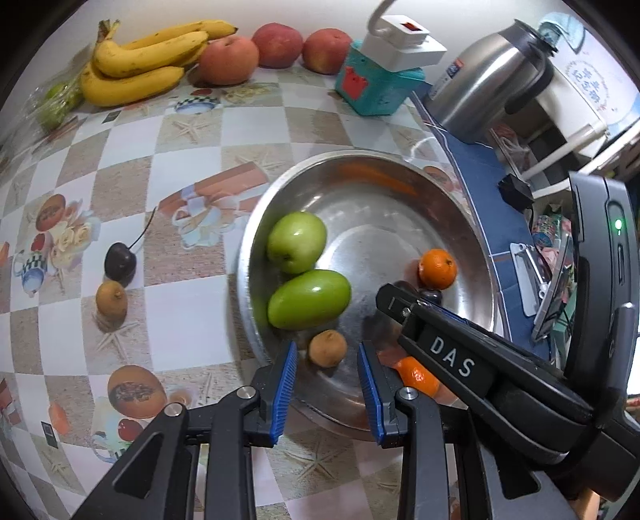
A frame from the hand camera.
The depth of the brown kiwi at pixel (327, 347) is 15.6 cm.
The depth of the orange at pixel (436, 266) is 19.5 cm.
The depth of the steel bowl at pixel (383, 213) is 22.2 cm.
